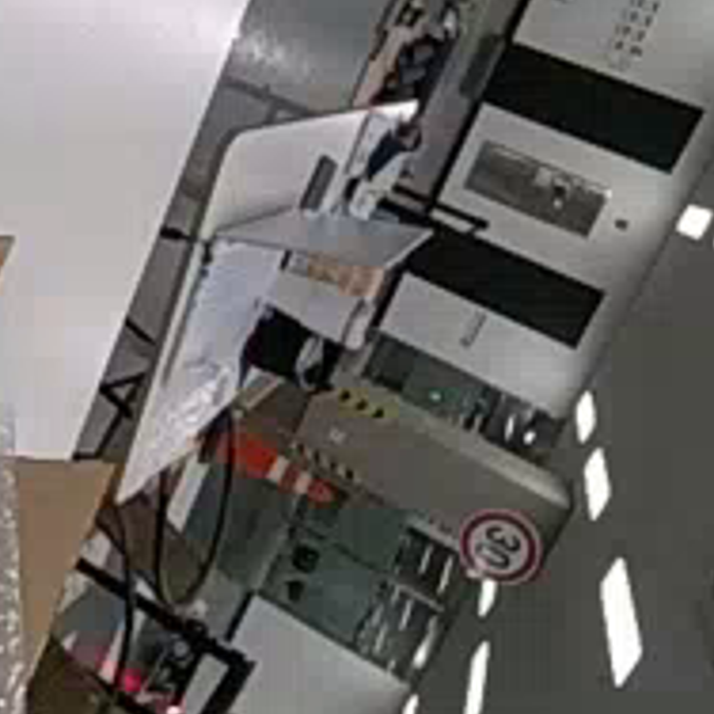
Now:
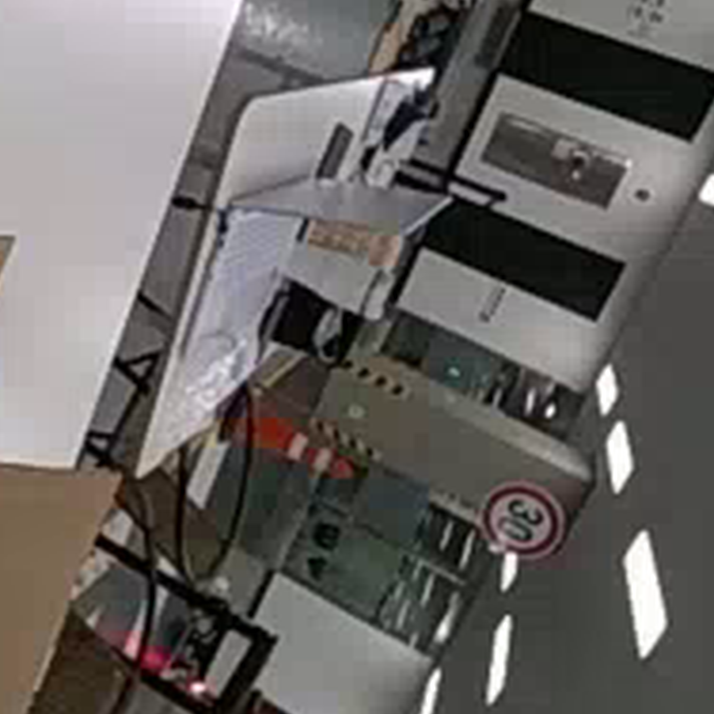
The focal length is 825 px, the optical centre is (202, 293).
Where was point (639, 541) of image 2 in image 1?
[616, 568]
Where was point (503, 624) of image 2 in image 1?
[480, 650]
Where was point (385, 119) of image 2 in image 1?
[369, 151]
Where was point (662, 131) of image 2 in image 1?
[641, 161]
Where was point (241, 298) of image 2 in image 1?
[224, 326]
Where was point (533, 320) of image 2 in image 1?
[514, 347]
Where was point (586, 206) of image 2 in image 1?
[568, 235]
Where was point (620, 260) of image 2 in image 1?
[600, 289]
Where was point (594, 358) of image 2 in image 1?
[573, 385]
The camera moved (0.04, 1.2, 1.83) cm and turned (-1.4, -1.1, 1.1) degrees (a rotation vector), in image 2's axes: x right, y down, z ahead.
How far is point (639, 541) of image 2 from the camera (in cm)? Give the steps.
Same point in image 1: (616, 568)
Lens distortion: small
Corrected for the turn = (616, 568) rotated by (1.4, 1.1, -1.1) degrees = (638, 540)
Shift in x = 638 - 639 = -1 px, too small to triangulate
Estimated depth ≈ 561.3 cm
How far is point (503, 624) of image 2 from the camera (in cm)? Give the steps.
Same point in image 1: (480, 650)
Lens distortion: small
Corrected for the turn = (480, 650) rotated by (1.4, 1.1, -1.1) degrees = (501, 623)
Shift in x = 501 - 503 = -2 px, too small to triangulate
Estimated depth ≈ 846.7 cm
